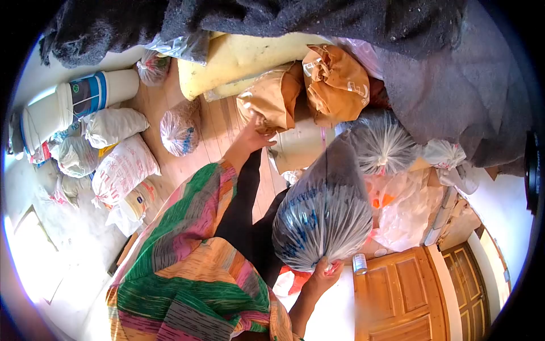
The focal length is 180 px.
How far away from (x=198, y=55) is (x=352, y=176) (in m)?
0.578

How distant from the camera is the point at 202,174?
352 millimetres

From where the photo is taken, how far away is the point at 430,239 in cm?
106.9

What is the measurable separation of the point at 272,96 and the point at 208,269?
0.441m

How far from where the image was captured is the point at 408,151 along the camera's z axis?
45.7 cm

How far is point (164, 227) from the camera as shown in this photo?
19.6cm

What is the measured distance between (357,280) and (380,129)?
53.75 inches

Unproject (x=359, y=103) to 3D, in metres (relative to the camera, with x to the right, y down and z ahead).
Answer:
(0.246, -0.190, 0.421)

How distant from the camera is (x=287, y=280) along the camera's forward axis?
118.9cm

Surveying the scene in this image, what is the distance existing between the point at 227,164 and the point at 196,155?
898mm

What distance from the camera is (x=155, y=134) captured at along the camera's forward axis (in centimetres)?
115.9

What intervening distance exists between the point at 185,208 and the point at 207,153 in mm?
942

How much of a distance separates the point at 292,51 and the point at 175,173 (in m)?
1.286

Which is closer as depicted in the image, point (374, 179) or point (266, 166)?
point (374, 179)

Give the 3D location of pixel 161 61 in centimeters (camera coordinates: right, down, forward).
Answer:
(-72.1, -71.5, 79.9)

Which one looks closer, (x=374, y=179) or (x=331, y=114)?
(x=331, y=114)

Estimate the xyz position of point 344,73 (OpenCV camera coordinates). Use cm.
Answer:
(17.8, -23.9, 35.2)

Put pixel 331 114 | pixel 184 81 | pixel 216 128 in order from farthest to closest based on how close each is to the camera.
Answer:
pixel 216 128
pixel 184 81
pixel 331 114

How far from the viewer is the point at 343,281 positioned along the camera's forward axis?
1.317 meters

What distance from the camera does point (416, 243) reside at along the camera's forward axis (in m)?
0.777

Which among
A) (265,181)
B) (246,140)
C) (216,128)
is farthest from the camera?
(265,181)

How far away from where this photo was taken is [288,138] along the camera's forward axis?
2.146ft

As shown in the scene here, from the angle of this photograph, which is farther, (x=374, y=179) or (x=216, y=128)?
(x=216, y=128)
